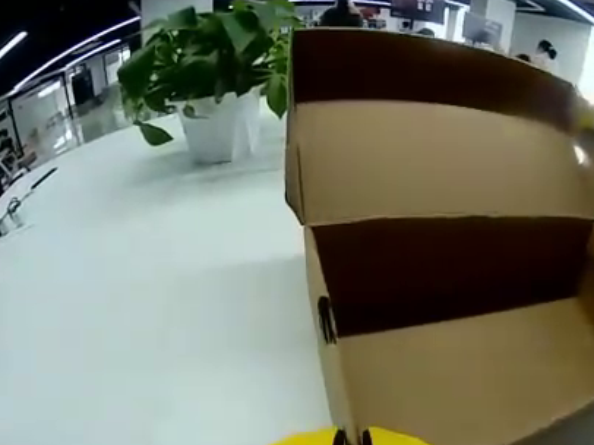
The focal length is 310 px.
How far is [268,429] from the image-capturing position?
174 millimetres

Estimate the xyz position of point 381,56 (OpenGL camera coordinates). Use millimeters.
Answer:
(63, 147, -233)

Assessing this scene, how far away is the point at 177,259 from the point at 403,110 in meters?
0.278

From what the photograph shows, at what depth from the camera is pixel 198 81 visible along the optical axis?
396mm

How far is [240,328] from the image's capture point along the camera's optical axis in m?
0.248

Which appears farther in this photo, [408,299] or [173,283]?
[173,283]

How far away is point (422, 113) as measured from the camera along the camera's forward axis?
254mm

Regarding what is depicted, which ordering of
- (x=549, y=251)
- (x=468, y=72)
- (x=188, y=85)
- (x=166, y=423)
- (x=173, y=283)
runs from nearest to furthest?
(x=166, y=423) → (x=549, y=251) → (x=468, y=72) → (x=173, y=283) → (x=188, y=85)

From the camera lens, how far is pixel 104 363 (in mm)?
226

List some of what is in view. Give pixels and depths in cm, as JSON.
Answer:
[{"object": "white table", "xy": [123, 331], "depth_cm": 25.5}, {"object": "potted plant", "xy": [209, 73], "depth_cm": 39.4}]

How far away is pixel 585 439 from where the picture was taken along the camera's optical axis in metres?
0.103

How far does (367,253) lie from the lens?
21.0 cm

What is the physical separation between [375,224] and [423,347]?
106mm

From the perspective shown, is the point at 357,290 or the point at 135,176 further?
the point at 135,176

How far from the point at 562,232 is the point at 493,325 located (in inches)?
4.43

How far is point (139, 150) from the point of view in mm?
706

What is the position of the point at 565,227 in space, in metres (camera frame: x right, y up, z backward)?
(0.238, 0.009, -0.202)

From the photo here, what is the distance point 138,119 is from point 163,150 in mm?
173
